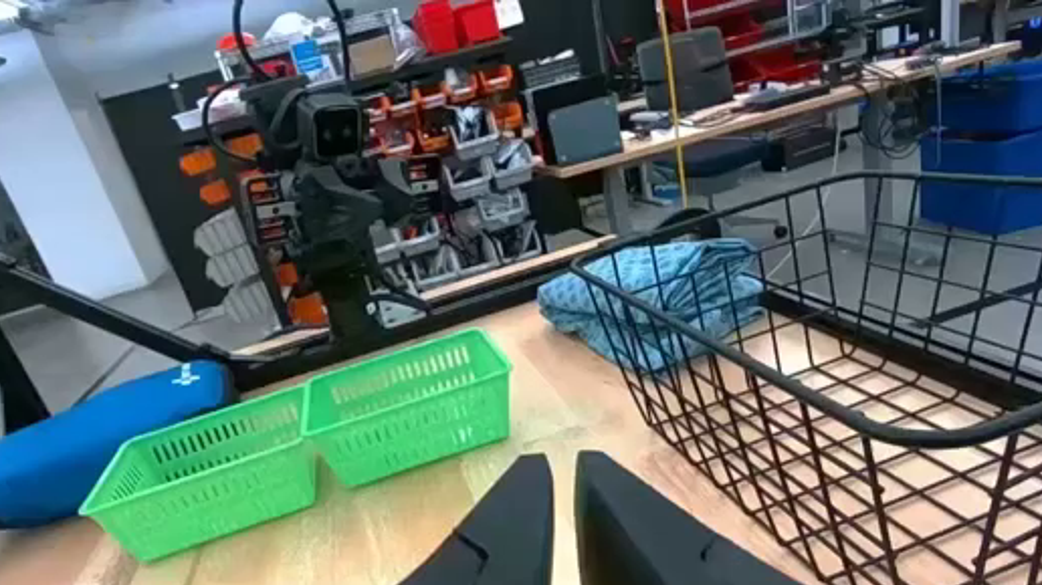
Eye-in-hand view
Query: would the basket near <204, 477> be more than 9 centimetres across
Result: yes
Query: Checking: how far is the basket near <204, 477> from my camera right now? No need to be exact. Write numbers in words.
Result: forty-two centimetres
